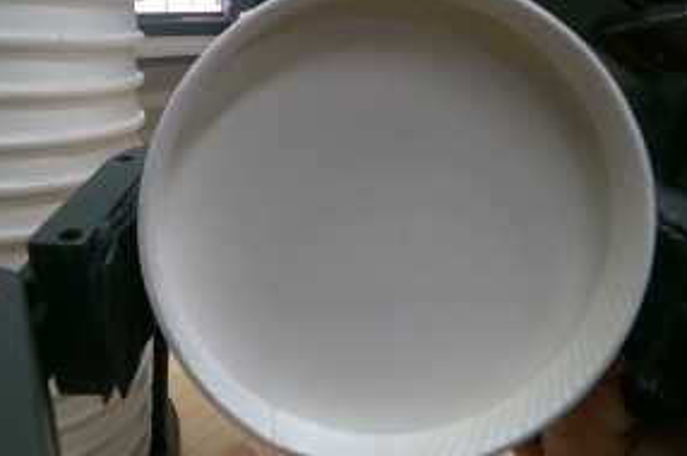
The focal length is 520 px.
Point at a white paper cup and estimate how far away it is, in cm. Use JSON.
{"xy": [397, 210], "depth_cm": 8.1}
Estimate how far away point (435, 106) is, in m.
0.081
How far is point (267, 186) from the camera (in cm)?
8.2
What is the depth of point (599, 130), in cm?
7.8
